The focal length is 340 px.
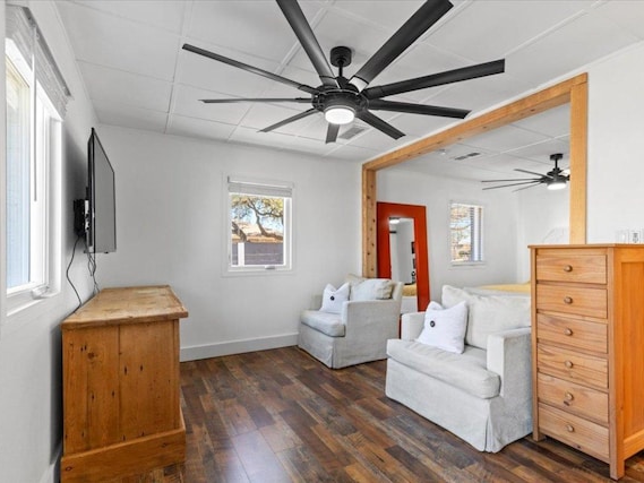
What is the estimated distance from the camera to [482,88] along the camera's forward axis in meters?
2.82

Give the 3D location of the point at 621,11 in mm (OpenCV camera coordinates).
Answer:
(1694, -1298, 1950)

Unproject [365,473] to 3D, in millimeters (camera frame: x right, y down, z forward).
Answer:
(251, 1359, 2006)

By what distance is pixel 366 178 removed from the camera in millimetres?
5088

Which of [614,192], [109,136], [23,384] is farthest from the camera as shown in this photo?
[109,136]

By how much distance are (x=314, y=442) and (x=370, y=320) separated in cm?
181

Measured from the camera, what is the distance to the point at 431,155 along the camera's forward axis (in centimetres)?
485

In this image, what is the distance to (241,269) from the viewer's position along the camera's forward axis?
4.37 meters

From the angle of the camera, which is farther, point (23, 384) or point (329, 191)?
point (329, 191)

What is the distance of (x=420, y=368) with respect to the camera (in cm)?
266

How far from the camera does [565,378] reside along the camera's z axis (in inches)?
85.8

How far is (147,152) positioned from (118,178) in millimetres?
432

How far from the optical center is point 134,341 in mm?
2051

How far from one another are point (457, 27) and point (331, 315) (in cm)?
313

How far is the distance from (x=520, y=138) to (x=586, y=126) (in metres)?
1.63

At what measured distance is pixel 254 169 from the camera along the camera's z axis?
4.43 metres

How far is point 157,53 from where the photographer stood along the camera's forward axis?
7.69 feet

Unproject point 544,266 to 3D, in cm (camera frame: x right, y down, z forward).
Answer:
(150, 17, 231)

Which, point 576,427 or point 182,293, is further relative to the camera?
point 182,293

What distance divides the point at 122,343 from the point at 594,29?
3.42 metres

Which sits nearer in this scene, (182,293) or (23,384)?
(23,384)

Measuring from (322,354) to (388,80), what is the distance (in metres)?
2.88

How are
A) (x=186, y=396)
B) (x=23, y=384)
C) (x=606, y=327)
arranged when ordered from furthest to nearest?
(x=186, y=396)
(x=606, y=327)
(x=23, y=384)
